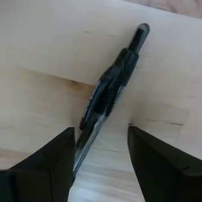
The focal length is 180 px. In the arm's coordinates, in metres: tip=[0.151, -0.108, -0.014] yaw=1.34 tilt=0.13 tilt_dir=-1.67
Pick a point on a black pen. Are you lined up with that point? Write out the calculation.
Black pen: pixel (110, 90)
Going straight down, the gripper lands at: (100, 134)
Gap right in the picture ~ 0.005 m
Gap up in the picture ~ 0.029 m
Picture right, in the arm's axes = (cos(yaw), sin(yaw)) = (cos(1.34), sin(1.34)) = (0.229, 0.973)
Picture up, in the arm's axes = (-sin(yaw), cos(yaw)) = (-0.973, 0.229)
Move = gap right * picture right + gap up * picture up = 0.005 * (0.229, 0.973) + 0.029 * (-0.973, 0.229) = (-0.027, 0.012) m
Target = tip + move = (0.151, -0.108) + (-0.027, 0.012) = (0.124, -0.096) m
Length of the move = sqrt((-0.027)**2 + 0.012**2) = 0.030 m
Lined up (within 0.02 m)? 0.030 >= 0.02, so no
